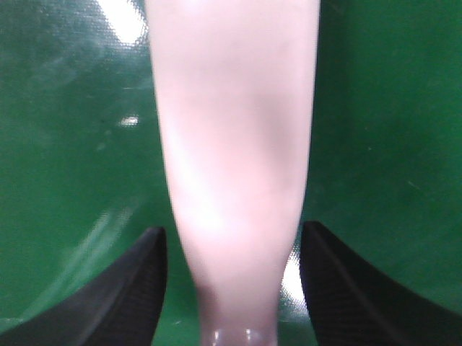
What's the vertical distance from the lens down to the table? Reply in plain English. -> The lens's height over the table is 5.4in.
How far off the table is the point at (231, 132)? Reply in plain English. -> Measured up from the table, the point at (231, 132) is at 2.0in.
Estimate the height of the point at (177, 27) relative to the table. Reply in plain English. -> Relative to the table, the height of the point at (177, 27) is 1.9in.
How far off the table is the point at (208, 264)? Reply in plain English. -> Relative to the table, the height of the point at (208, 264) is 1.9in.
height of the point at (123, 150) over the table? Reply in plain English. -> Measured up from the table, the point at (123, 150) is at 0.0in.
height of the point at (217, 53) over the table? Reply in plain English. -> Measured up from the table, the point at (217, 53) is at 2.0in.
